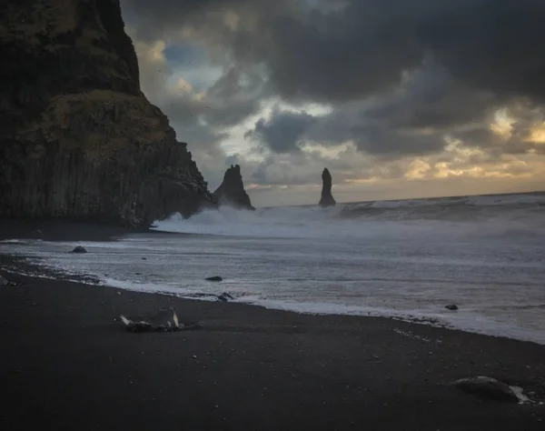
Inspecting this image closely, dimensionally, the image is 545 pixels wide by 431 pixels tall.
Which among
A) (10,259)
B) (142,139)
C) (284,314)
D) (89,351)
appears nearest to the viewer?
(89,351)

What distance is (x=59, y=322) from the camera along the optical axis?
638 cm

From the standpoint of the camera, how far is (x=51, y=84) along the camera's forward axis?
49719 millimetres

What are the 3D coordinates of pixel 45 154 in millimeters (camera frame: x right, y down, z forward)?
(-21865, -5915, 44125)

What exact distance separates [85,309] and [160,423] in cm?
466

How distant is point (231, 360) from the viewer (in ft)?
15.9

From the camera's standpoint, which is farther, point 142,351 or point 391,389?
point 142,351

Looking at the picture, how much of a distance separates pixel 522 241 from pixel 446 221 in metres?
16.3

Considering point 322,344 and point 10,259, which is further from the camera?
point 10,259

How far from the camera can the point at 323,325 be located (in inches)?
261

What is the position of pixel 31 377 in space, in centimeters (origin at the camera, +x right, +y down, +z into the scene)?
(-212, 143, 403)

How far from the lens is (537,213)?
36.0 m

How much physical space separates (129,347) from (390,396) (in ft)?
9.40

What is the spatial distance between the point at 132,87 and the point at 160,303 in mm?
53094

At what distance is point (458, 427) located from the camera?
133 inches

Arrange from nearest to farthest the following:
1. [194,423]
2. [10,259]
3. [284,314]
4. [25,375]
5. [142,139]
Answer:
1. [194,423]
2. [25,375]
3. [284,314]
4. [10,259]
5. [142,139]

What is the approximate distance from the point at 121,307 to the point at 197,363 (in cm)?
344

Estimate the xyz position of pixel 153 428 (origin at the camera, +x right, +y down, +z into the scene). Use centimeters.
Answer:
(-83, 148, 319)

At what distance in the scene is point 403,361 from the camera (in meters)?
4.97

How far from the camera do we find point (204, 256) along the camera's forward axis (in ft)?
59.0

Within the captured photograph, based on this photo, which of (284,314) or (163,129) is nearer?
(284,314)

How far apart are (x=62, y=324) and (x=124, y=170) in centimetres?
4334

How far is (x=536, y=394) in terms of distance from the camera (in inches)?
160
